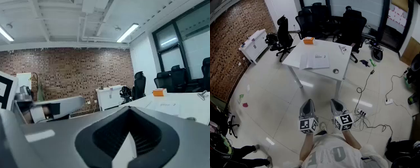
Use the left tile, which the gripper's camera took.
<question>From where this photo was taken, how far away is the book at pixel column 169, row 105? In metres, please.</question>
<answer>0.54 meters</answer>
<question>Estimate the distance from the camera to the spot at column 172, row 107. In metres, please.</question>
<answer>0.51 meters</answer>
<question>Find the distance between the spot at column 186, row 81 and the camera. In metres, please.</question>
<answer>1.68 meters</answer>
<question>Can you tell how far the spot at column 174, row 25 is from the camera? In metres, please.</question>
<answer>1.58 meters</answer>
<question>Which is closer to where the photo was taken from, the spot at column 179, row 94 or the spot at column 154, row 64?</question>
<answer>The spot at column 179, row 94</answer>
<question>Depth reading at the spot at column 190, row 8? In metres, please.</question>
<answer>0.91 meters</answer>
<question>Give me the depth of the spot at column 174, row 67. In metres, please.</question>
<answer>1.87 meters</answer>
